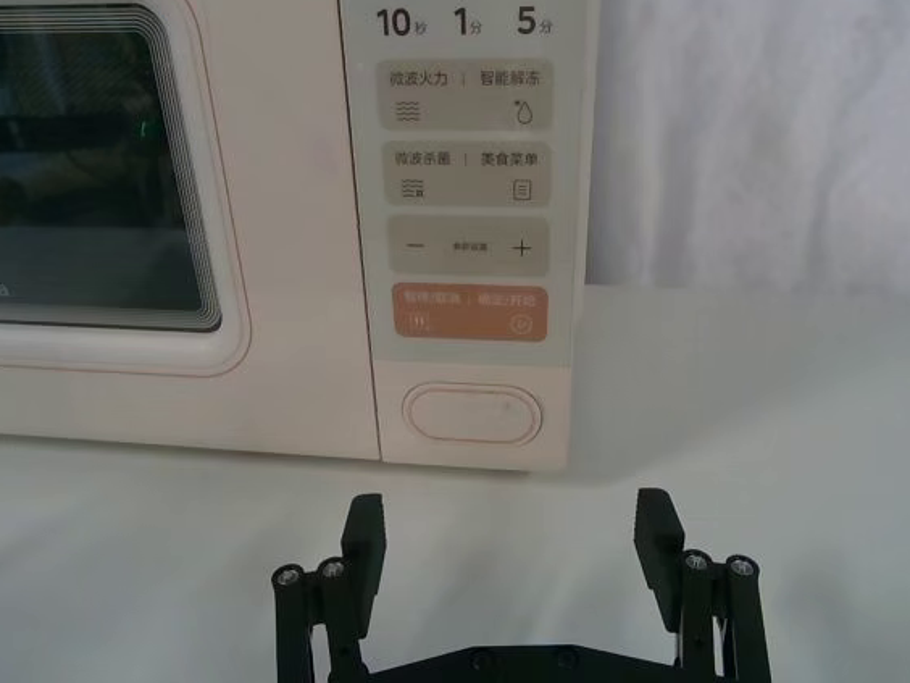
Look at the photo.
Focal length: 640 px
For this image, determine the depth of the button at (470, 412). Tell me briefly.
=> Close to 0.260 metres.
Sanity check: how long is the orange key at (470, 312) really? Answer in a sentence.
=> I'd say 0.058 metres.
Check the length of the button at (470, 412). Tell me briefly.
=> Approximately 0.057 metres.
